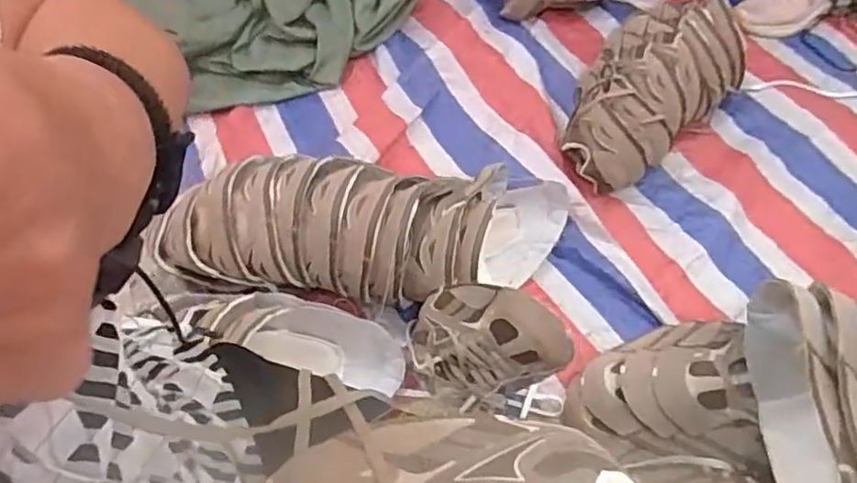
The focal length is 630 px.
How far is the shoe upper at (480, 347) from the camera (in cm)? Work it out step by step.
Opposite edges: (409, 347), (573, 347)
Real span ≈ 19.0 cm
Apparent span = 573 − 409 = 164 px
Depth = focal length × real span / apparent span = 630 × 19.0 / 164 = 73.0 cm
